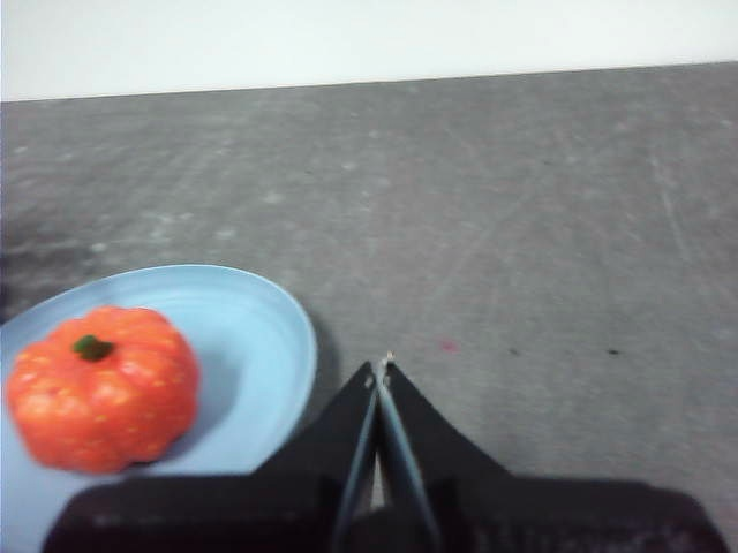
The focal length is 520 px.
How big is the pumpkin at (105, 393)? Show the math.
Real size ≈ 7.7 cm
Opposite edges: (74, 318), (134, 463)
Size in pixels = sqrt((134 - 74)^2 + (463 - 318)^2) = 157 px
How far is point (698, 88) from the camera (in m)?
0.601
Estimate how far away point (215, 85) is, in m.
0.764
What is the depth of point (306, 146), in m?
0.558
